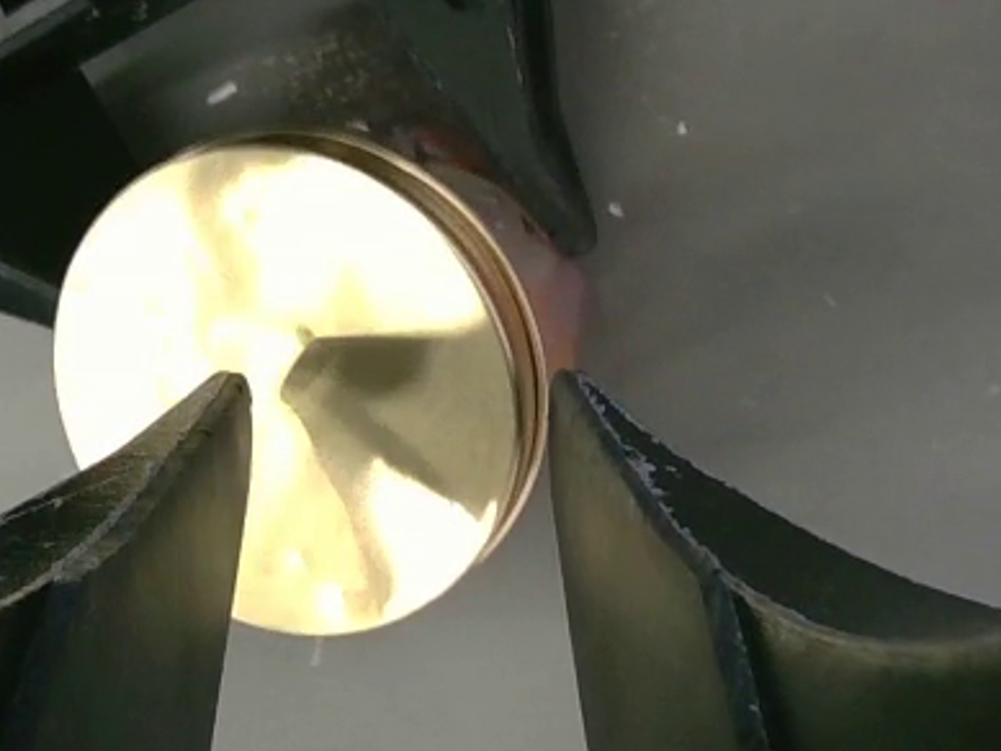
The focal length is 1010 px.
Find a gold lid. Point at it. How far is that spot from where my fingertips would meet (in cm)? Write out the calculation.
Where the fingertips would meet: pixel (399, 400), depth ~ 14.9 cm
Gold lid: pixel (302, 273), depth ~ 15.3 cm
Forward = object depth - fingertip depth = 15.3 - 14.9 = 0.4 cm
Right of the fingertips ~ -1.5 cm
Down from the fingertips ~ -1.9 cm
Distance = sqrt(forward**2 + right**2 + down**2) = sqrt(0.4**2 + (-1.5)**2 + (-1.9)**2) = 2.5 cm
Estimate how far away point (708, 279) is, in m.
0.204
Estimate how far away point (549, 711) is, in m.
0.235
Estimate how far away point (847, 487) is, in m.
0.205
